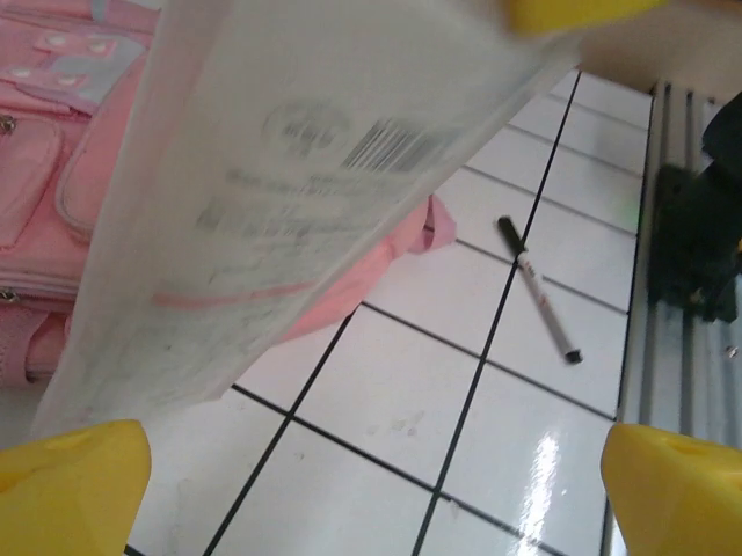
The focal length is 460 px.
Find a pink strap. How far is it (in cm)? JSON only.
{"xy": [19, 321], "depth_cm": 26.4}
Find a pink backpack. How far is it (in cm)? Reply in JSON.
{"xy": [73, 55], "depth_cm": 37.0}
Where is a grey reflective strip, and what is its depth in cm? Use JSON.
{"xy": [104, 72], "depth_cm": 36.2}
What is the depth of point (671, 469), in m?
0.075
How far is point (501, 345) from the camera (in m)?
0.339
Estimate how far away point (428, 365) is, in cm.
32.1
